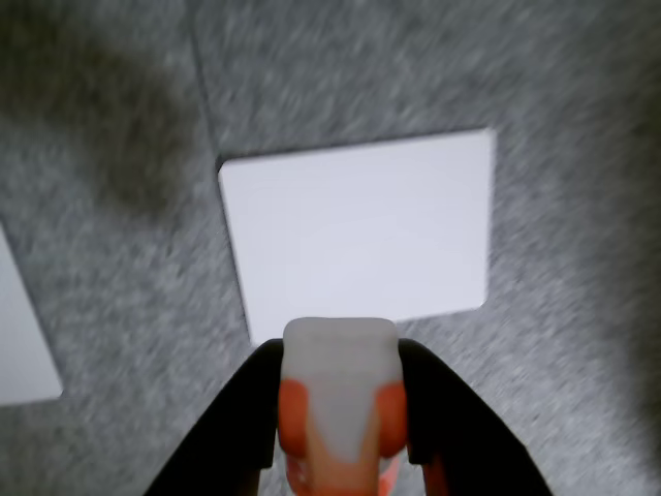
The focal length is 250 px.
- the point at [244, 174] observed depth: 16.0 centimeters
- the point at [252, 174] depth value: 16.0 centimeters
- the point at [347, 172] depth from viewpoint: 16.5 centimeters
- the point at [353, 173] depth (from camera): 16.5 centimeters
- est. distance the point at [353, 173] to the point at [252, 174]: 6.5 centimeters
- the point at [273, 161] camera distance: 16.0 centimeters
